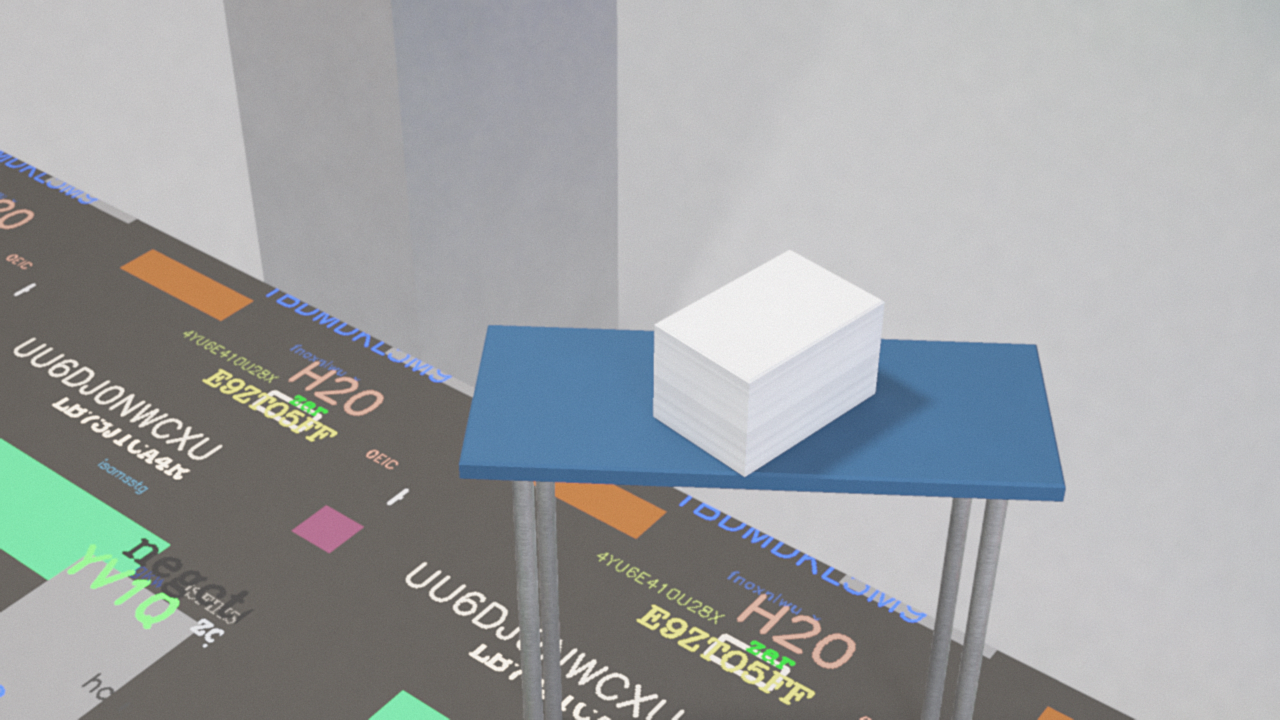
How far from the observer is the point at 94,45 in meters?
2.732

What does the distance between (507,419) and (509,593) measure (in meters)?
0.247

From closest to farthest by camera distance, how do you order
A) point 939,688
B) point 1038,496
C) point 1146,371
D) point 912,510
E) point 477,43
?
point 1038,496 → point 939,688 → point 477,43 → point 912,510 → point 1146,371

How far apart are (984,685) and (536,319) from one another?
1.054 metres

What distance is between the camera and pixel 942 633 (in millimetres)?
741

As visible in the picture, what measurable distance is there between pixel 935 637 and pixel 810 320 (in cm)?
20.0

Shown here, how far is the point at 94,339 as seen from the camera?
101.8 cm

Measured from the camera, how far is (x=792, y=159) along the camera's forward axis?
2.471 metres

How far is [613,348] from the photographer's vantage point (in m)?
0.661

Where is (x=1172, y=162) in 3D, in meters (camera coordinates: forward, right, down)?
(2.469, 0.728, -0.270)

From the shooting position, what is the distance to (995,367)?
2.142 feet

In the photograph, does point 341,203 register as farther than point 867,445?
Yes

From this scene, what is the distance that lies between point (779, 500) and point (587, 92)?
482 mm

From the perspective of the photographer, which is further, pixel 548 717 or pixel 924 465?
pixel 548 717

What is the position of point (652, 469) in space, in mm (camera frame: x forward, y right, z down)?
(607, 4, 37)

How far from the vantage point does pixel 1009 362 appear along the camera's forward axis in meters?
0.655

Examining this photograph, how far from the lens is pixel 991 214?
236.1 cm
